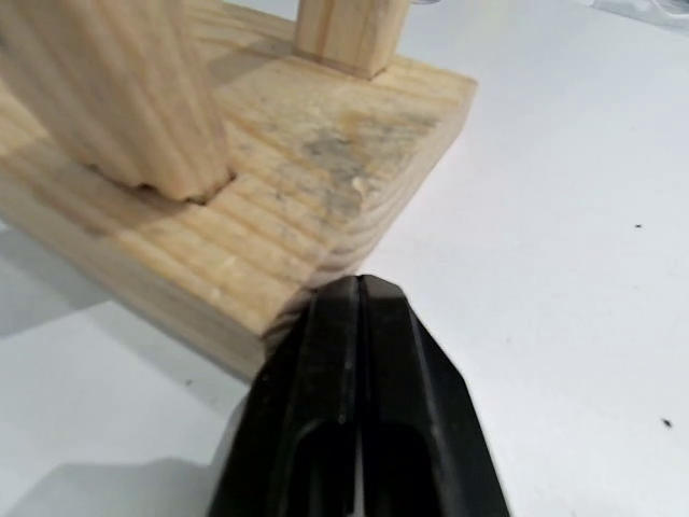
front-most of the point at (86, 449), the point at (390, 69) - The point at (86, 449)
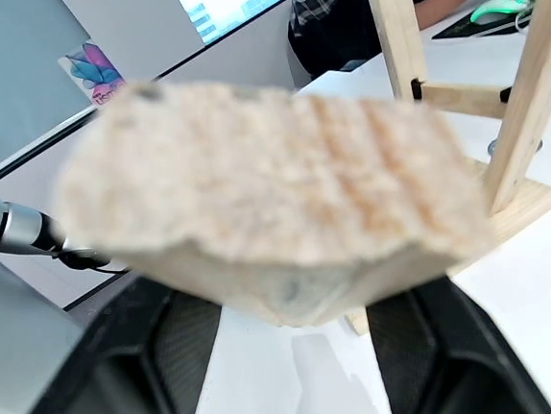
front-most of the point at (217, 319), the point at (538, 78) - The point at (217, 319)
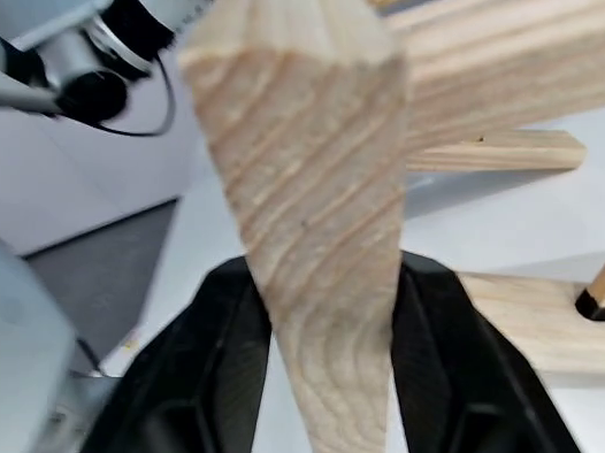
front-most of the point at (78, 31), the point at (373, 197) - The point at (373, 197)
